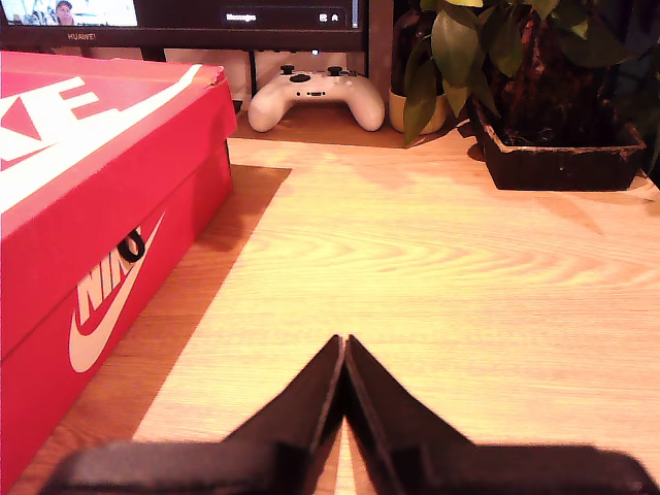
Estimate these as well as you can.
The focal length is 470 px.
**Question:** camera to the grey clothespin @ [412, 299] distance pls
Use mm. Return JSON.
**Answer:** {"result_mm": null}

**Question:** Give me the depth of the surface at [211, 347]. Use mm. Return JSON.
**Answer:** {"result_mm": 290}

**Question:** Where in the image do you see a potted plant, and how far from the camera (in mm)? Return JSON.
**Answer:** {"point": [546, 92], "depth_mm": 438}

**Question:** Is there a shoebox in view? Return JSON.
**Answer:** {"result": true}

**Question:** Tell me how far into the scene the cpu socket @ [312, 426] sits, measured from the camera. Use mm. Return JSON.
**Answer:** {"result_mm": null}

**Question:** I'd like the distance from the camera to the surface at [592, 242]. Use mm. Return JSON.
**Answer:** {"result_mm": 357}

